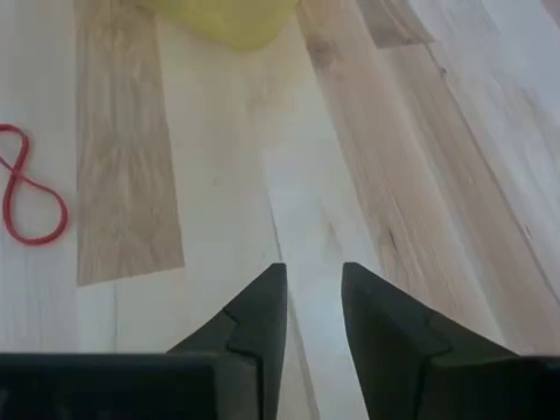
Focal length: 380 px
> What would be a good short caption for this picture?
Gripper over a wood-look surface
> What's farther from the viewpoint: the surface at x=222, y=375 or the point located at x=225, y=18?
the point located at x=225, y=18
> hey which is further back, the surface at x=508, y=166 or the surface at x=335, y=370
the surface at x=508, y=166
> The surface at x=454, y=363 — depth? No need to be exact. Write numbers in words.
two inches
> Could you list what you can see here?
A red loop, something yellow, black gripper fingers, a wood-look surface
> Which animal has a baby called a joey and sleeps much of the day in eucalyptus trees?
The koala
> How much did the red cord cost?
The photo can't tell me that.
